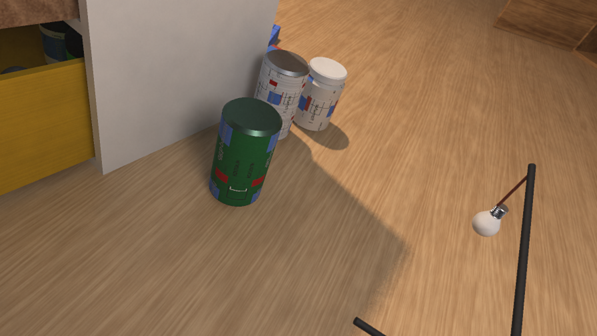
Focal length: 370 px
Prompt: depth of the jar at (320, 94)
I need it in cm.
Response: approx. 55.7 centimeters

Prompt: At what distance from the camera does the bulb at (489, 221) appear? I need it in cm.
Response: approx. 35.4 centimeters

Prompt: Find the depth of point (30, 63). I need it in cm.
Response: approx. 50.8 centimeters

Prompt: Say which is more distant from the camera: point (223, 202) or point (90, 55).
Response: point (223, 202)

